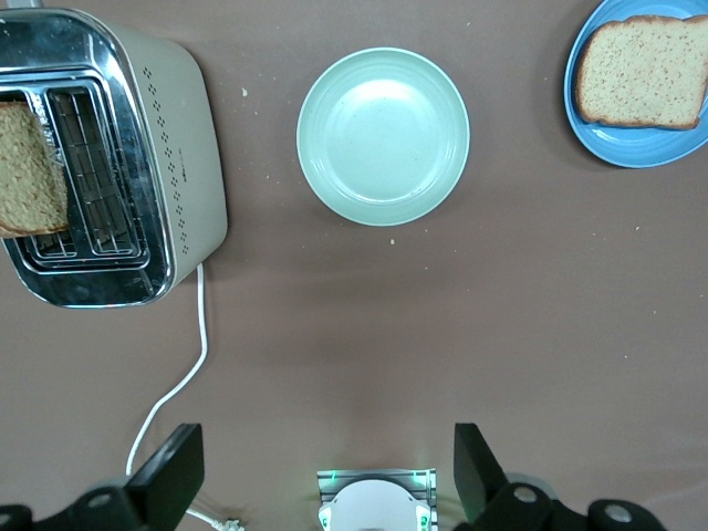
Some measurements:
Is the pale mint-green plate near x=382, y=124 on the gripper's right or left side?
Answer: right
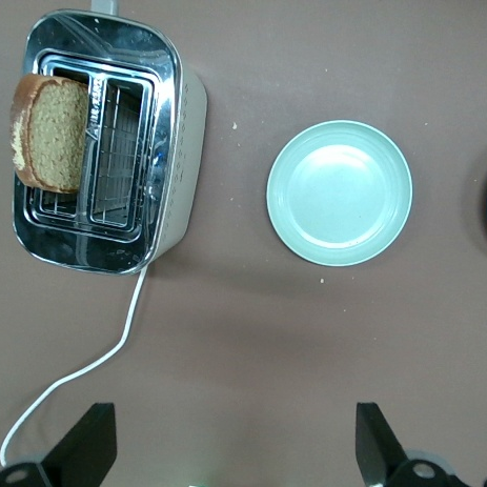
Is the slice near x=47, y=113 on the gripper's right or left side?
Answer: left
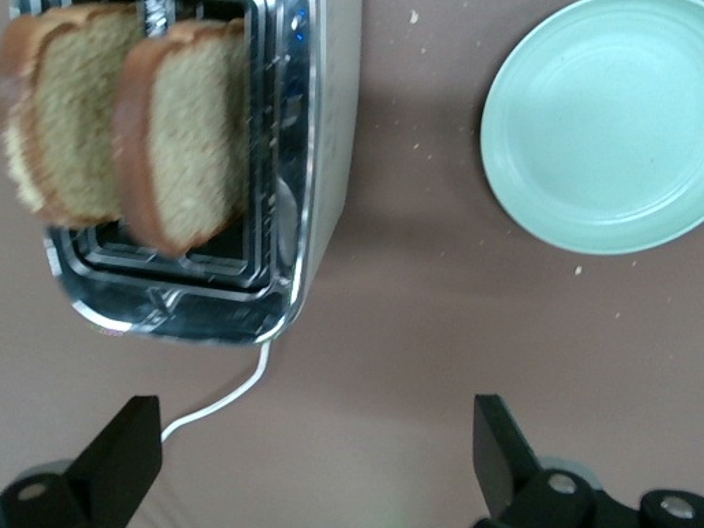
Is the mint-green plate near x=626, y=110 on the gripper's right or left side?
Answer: right
